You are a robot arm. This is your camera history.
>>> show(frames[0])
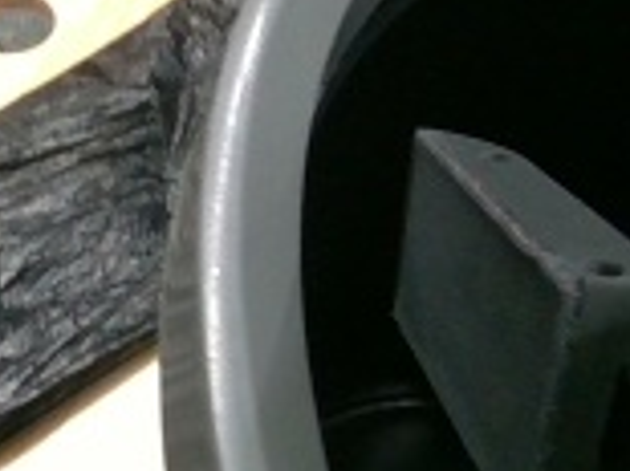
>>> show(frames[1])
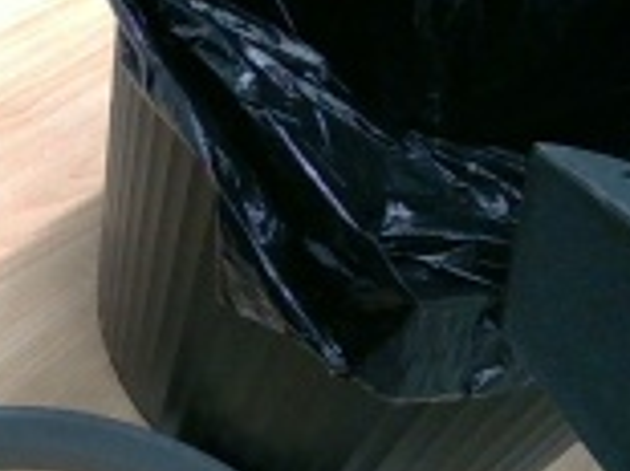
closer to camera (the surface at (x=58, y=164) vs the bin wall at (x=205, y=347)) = bin wall at (x=205, y=347)
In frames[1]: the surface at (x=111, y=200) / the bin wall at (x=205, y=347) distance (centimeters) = 6
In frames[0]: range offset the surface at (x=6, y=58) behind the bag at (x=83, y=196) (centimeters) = 6
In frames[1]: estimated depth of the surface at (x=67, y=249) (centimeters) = 36
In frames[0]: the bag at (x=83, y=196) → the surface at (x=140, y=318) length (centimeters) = 6
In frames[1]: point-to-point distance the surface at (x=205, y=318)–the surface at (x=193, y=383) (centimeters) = 3
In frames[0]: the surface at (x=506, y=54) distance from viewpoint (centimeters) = 20
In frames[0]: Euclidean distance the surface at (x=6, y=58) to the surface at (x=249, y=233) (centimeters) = 42
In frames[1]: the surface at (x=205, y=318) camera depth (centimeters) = 27
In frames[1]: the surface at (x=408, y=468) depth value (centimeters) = 28
